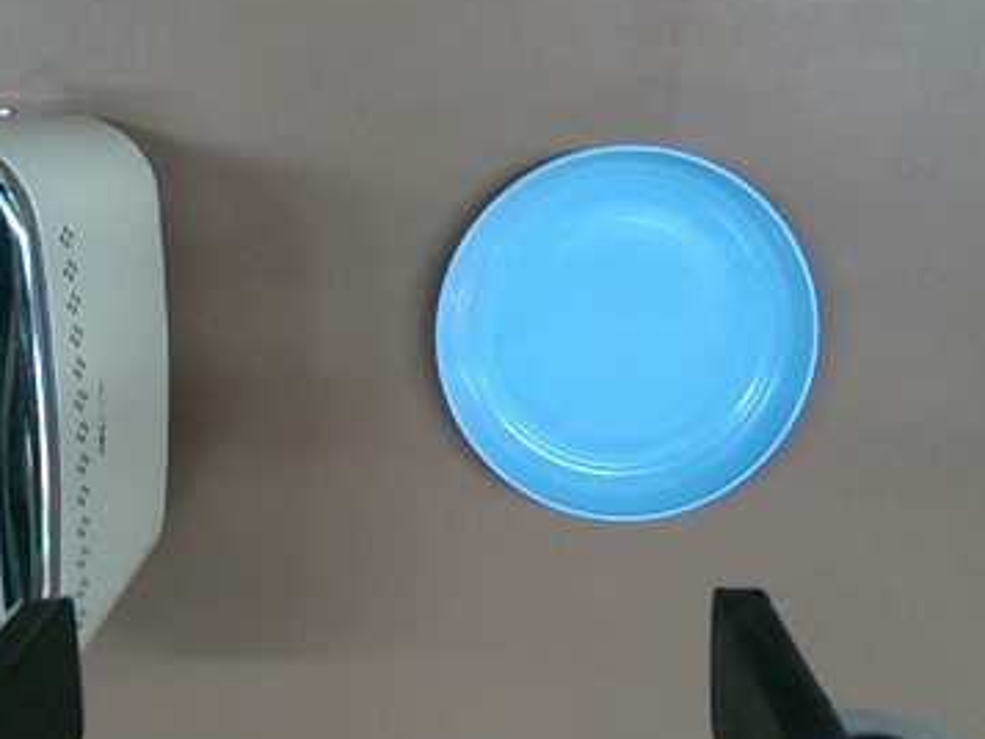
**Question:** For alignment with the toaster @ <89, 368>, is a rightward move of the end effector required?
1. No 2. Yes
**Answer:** 1. No

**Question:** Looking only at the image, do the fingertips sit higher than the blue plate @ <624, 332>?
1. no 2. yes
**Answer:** 1. no

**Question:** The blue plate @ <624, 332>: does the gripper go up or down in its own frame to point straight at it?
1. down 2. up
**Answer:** 1. down

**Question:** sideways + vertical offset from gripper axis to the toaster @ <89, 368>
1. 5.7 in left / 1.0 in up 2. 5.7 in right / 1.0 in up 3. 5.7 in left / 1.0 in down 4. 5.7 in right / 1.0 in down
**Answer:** 3. 5.7 in left / 1.0 in down

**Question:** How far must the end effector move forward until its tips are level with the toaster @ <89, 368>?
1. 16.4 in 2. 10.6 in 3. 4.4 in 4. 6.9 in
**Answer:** 2. 10.6 in

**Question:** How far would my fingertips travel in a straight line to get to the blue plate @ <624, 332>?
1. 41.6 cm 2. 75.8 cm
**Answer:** 1. 41.6 cm

